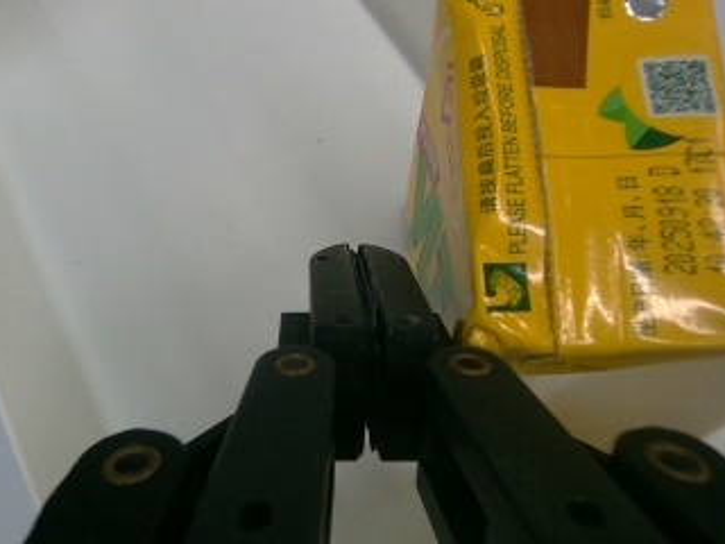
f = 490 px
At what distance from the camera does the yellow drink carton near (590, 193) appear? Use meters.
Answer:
0.096 meters, roughly.
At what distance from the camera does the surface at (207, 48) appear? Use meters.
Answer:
0.206 meters, roughly.
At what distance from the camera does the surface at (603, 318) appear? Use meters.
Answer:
0.092 meters, roughly.
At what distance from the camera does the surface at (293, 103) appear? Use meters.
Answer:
0.197 meters, roughly.
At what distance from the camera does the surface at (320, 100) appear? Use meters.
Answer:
0.196 meters, roughly.
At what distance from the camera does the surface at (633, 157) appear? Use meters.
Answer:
0.096 meters, roughly.
